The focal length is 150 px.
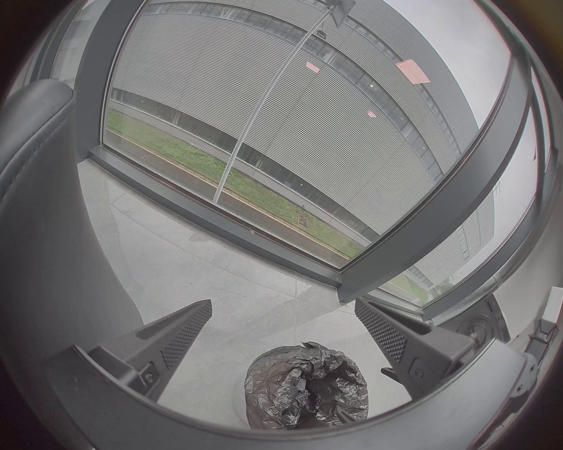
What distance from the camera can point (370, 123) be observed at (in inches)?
14.55

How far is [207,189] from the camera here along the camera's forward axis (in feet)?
1.785

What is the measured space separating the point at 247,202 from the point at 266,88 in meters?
0.387

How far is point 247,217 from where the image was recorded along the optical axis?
2.010 ft

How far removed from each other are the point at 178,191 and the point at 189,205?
0.274 feet

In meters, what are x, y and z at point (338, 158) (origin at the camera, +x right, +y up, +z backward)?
(0.184, 0.219, -0.451)

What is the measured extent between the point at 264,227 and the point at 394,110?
2.079ft

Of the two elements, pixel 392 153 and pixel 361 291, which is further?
pixel 361 291

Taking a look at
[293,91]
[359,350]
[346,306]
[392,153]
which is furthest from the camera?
[346,306]

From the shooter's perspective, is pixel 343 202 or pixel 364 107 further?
pixel 343 202

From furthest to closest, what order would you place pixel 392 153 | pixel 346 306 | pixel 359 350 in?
pixel 346 306, pixel 359 350, pixel 392 153

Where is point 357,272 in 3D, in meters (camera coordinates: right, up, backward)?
(0.367, -0.225, -0.667)

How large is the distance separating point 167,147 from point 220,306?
58.3cm

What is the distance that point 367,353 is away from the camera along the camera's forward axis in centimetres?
53.0

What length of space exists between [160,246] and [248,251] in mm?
320

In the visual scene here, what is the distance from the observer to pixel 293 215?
0.594 m

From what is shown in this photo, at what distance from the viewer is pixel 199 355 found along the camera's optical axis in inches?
11.02

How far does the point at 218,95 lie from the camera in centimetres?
34.8

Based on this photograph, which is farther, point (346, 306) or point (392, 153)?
point (346, 306)

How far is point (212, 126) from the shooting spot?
15.95 inches

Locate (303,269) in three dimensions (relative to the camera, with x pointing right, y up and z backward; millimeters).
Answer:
(97, -194, -659)

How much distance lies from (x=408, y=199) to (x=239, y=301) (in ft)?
2.436

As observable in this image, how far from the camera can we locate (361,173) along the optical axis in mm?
472
